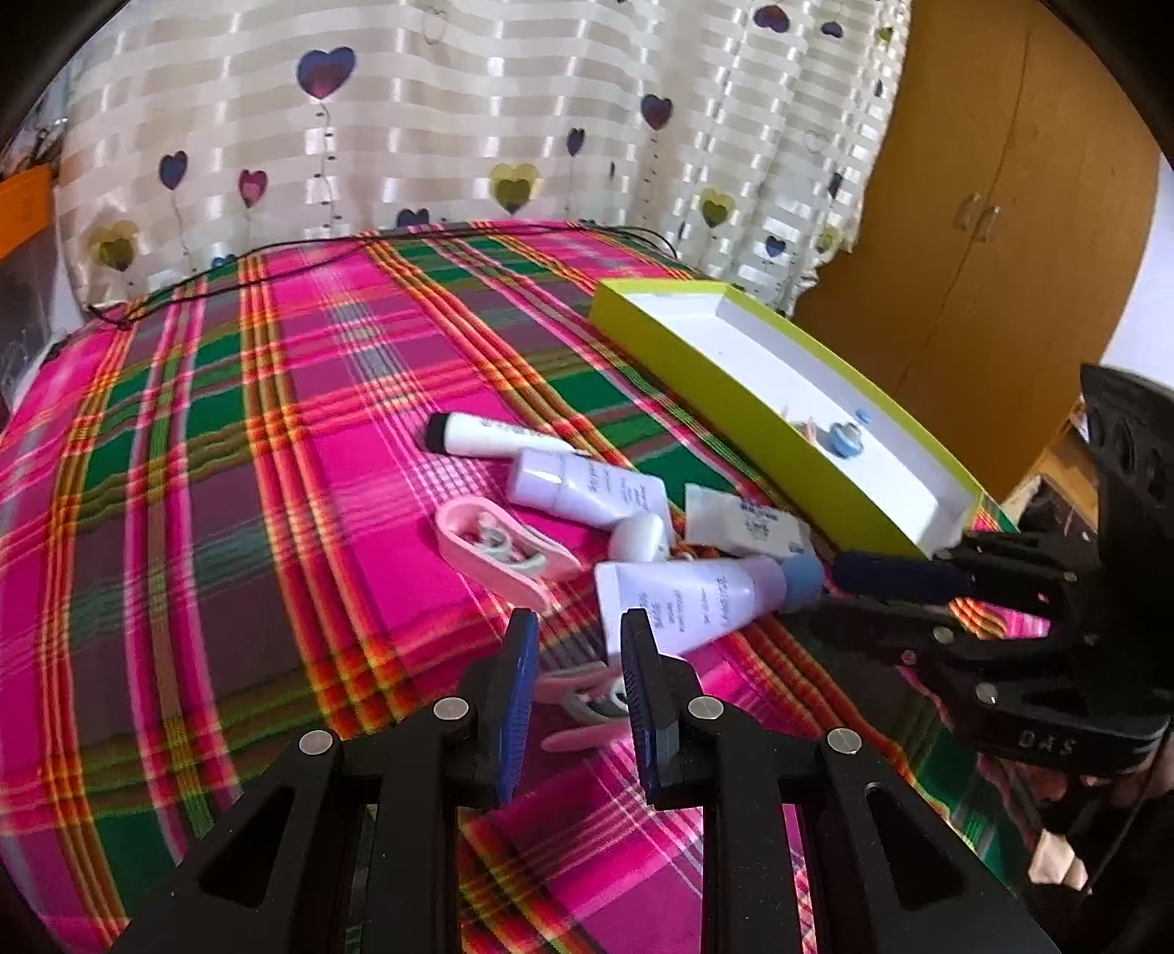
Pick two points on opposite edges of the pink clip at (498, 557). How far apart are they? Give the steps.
Actual size ≈ 2.4 cm
Edge pixels: (482, 584), (520, 523)
Apparent size = √((520 - 482)² + (584 - 523)²) = 72 px
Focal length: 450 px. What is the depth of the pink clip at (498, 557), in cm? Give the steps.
Distance = focal length × actual size / apparent size = 450 × 2.4 / 72 = 15.0 cm
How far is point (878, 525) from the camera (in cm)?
18.0
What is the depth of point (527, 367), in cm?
25.4
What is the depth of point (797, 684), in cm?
14.9
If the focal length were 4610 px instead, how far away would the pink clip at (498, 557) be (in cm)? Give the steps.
Distance = focal length × actual size / apparent size = 4610 × 2.4 / 72 = 153.7 cm
